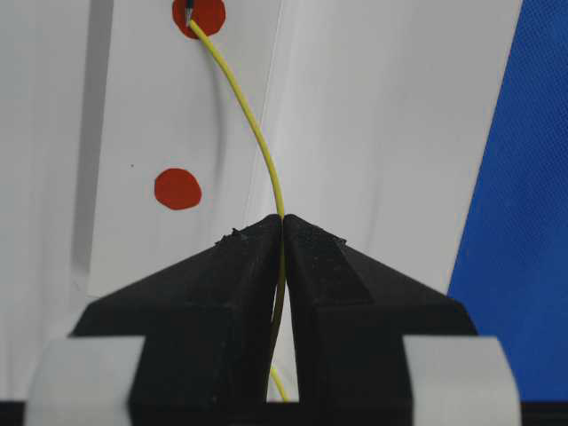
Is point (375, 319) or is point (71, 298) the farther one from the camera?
point (71, 298)

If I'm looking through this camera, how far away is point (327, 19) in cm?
20.1 cm

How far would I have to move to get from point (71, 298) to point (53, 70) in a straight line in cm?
9.0 cm

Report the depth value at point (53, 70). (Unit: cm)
20.1 cm

